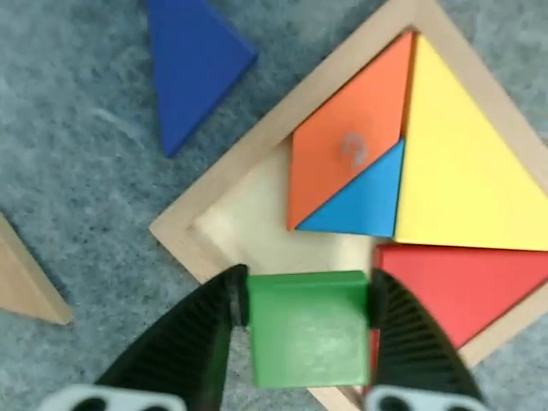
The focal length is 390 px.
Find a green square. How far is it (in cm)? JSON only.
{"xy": [309, 318], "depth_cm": 11.2}
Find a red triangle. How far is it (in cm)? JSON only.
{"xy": [467, 287], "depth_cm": 13.9}
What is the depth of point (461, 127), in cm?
12.8
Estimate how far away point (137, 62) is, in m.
0.135
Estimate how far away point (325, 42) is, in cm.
13.3
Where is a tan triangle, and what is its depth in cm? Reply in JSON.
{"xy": [27, 293], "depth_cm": 14.4}
